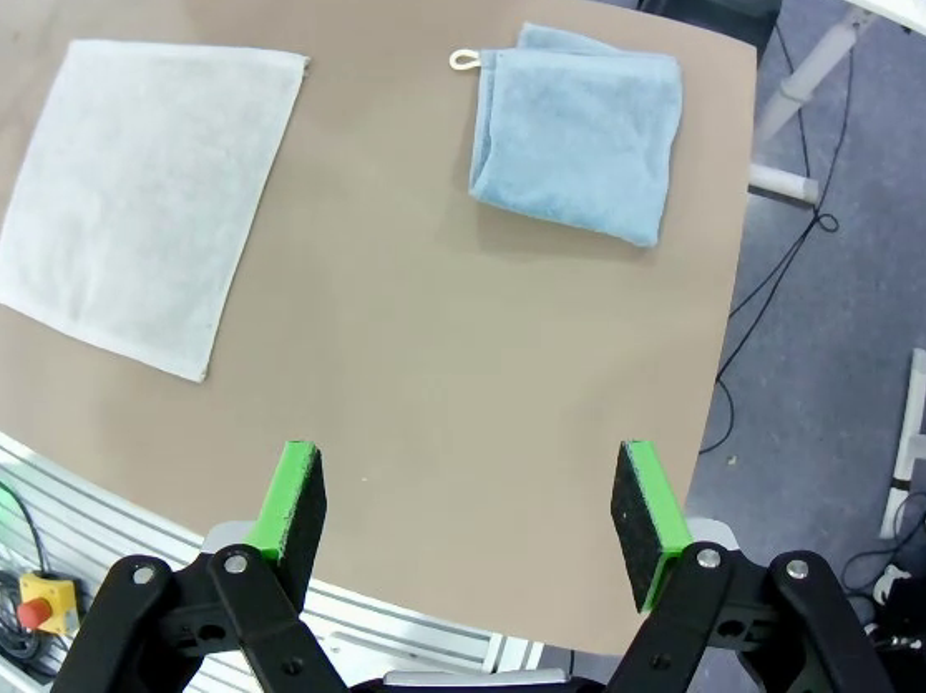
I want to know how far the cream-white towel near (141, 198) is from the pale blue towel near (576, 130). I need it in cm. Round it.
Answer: 44 cm.
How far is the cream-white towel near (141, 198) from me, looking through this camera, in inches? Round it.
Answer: 22 in.
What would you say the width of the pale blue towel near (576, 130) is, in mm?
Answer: 176 mm.
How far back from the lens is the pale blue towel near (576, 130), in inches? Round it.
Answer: 20 in.
